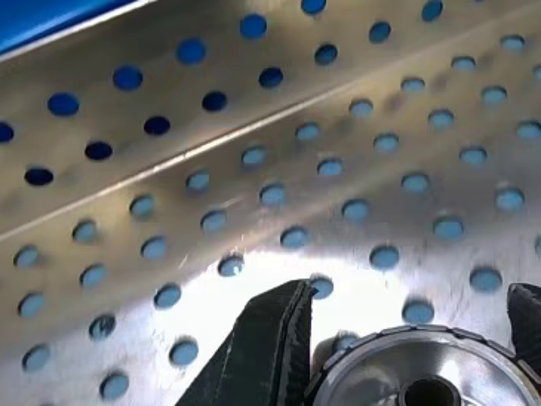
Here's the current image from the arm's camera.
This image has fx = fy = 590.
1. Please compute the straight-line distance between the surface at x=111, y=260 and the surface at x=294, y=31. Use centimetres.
7
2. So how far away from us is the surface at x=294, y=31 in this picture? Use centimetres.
15
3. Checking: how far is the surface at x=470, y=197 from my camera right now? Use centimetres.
13
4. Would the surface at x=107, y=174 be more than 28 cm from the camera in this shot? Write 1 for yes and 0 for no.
0
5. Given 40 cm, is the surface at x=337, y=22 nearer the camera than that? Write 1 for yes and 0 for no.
1
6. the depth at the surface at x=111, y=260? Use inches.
6
